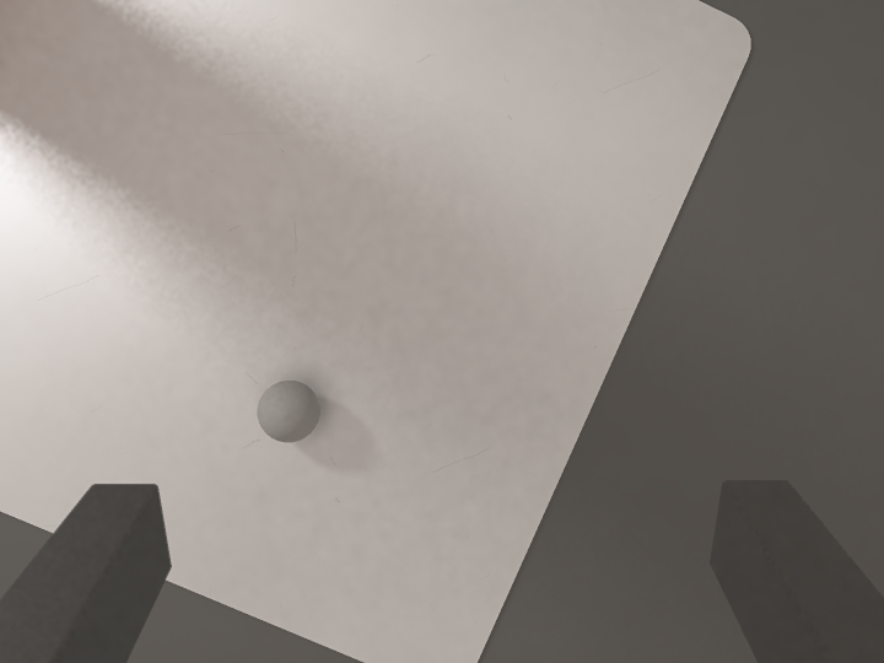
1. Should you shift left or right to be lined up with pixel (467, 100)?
right
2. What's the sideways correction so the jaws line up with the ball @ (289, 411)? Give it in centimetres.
left 6.1
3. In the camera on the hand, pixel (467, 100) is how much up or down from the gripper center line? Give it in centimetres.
up 3.0
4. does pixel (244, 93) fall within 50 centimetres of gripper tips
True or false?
true
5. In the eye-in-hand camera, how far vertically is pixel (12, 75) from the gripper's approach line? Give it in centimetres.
up 4.1
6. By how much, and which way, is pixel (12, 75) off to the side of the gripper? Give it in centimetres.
left 18.1
